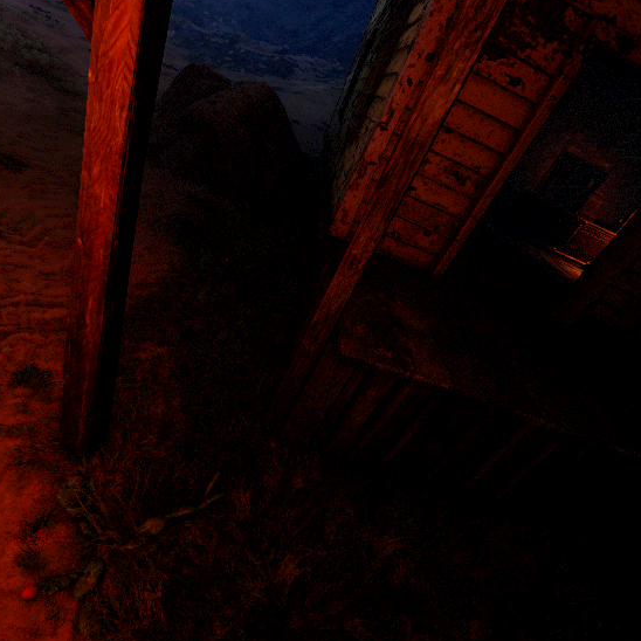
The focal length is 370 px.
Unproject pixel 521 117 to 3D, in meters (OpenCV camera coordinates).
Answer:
(1.73, -1.76, 3.31)

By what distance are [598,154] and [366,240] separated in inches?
487

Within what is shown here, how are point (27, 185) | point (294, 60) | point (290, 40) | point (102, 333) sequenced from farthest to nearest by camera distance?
point (290, 40) > point (294, 60) > point (27, 185) > point (102, 333)

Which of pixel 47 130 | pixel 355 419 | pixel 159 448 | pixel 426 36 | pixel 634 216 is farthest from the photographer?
pixel 47 130

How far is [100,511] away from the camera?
193 cm

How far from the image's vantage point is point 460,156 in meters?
3.47

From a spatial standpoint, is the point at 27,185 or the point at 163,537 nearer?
the point at 163,537

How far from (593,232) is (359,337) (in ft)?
30.6

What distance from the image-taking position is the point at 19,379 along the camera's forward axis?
7.44ft

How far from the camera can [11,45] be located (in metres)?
8.74

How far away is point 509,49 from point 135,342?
3.81 metres

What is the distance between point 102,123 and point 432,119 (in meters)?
1.32

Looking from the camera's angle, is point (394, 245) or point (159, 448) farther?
point (394, 245)

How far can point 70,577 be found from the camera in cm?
152

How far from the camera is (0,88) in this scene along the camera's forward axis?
6.39m

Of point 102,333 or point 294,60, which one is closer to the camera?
point 102,333

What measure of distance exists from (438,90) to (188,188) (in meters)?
5.36

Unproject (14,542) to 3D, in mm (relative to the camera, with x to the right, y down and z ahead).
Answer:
(-1423, 1030, 1687)

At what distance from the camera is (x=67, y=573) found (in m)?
1.55

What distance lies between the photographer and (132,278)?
3.59 m

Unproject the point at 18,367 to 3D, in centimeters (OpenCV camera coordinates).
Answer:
(-192, 30, 231)

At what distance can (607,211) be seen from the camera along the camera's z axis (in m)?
11.7

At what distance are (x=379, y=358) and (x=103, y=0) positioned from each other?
198 centimetres
